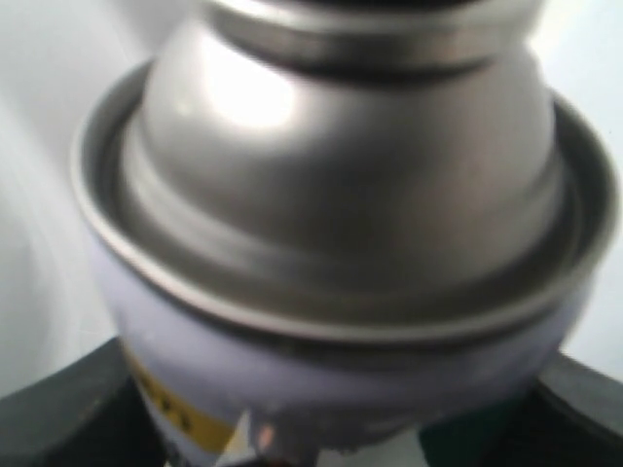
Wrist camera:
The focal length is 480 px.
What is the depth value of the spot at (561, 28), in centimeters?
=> 19.9 centimeters
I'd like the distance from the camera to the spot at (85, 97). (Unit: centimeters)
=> 67.4 centimeters
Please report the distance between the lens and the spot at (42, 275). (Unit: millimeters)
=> 858 millimeters
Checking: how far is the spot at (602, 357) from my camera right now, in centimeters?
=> 17.5 centimeters
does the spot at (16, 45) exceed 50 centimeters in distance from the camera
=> Yes
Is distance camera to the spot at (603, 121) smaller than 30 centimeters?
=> Yes
